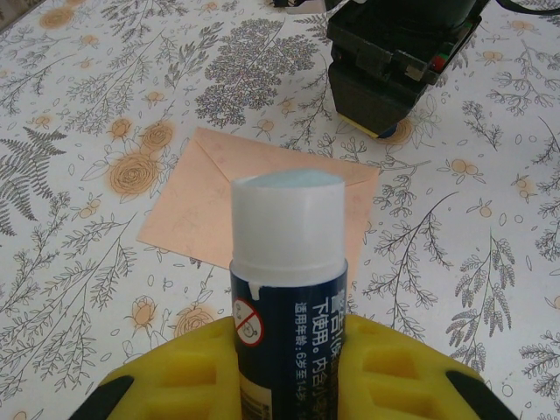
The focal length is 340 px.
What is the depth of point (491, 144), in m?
0.28
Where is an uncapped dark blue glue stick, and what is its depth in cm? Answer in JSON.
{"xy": [289, 254], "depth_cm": 6.2}
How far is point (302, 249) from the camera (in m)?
0.06
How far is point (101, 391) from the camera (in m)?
0.06
